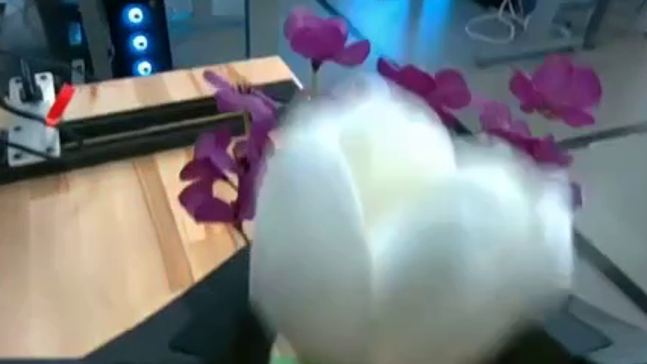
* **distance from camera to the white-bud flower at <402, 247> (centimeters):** 7
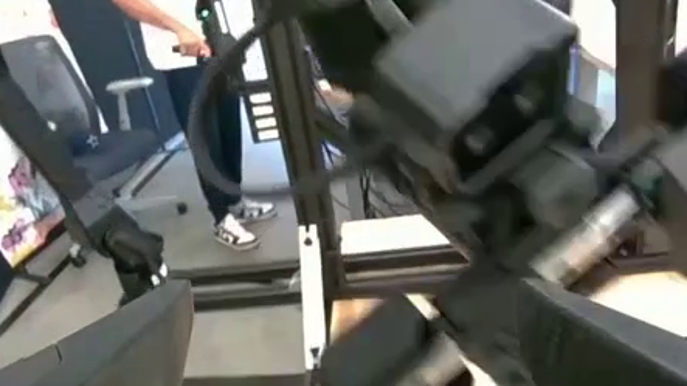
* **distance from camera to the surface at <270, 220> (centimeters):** 245
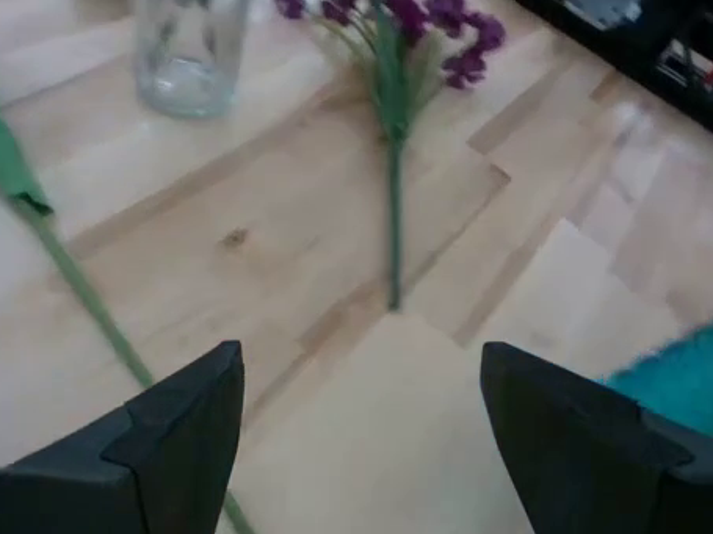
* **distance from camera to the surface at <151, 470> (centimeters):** 6
